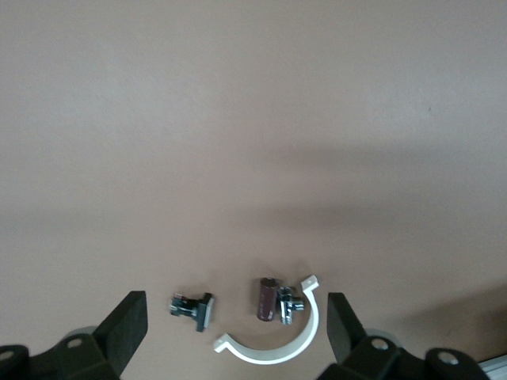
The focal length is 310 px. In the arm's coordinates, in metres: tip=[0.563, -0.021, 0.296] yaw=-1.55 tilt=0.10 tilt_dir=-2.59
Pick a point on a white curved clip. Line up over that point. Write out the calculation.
White curved clip: pixel (282, 354)
Going straight down, the gripper lands at: (239, 200)
Offset right in the picture ≈ 0.064 m
Offset up in the picture ≈ -0.258 m
Picture right, in the arm's axes = (cos(yaw), sin(yaw)) = (cos(-1.55), sin(-1.55)) = (0.021, -1.000)
Picture up, in the arm's axes = (-sin(yaw), cos(yaw)) = (1.000, 0.021)
Move = offset right · picture right + offset up · picture up = 0.064 · (0.021, -1.000) + (-0.258) · (1.000, 0.021) = (-0.257, -0.069) m
Target = tip + move = (0.563, -0.021) + (-0.257, -0.069) = (0.306, -0.090) m
Distance to move = √((-0.257)² + (-0.069)²) = 0.266 m
Lined up before moving (within 0.02 m)? 0.266 ≥ 0.02, so no
